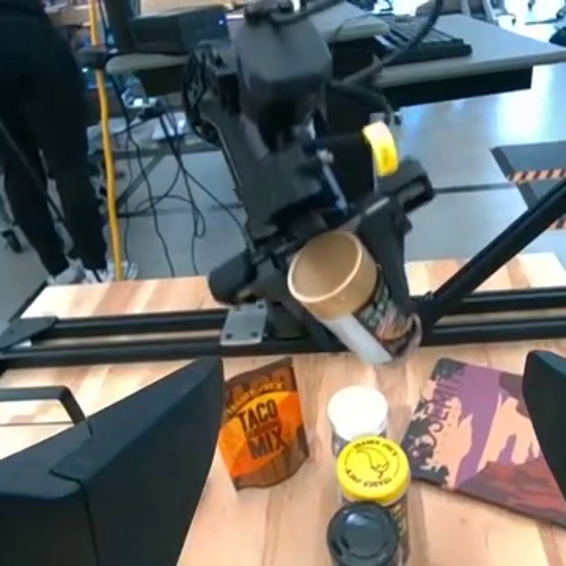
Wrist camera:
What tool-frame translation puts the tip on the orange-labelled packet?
left by 73 mm; down by 213 mm; forward by 268 mm
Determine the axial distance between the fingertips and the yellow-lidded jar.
about 183 mm
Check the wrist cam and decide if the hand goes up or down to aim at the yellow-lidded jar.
down
